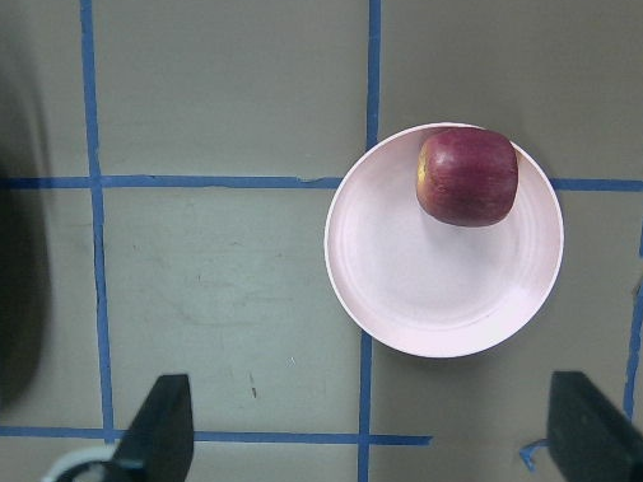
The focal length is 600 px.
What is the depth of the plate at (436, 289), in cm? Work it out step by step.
Actual span ≈ 19.7 cm
Opposite edges: (335, 195), (551, 287)
Span in the image = √((551 - 335)² + (287 - 195)²) = 235 px
Distance = focal length · actual span / span in the image = 600 · 19.7 / 235 = 50.3 cm
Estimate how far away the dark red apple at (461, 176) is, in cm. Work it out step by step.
Actual span ≈ 7.2 cm
Opposite edges: (418, 176), (517, 176)
Span in the image = 517 - 418 = 99 px
Distance = focal length · actual span / span in the image = 600 · 7.2 / 99 = 43.6 cm
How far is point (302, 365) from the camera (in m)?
0.545
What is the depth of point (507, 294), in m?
0.520
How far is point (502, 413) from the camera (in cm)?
54.8
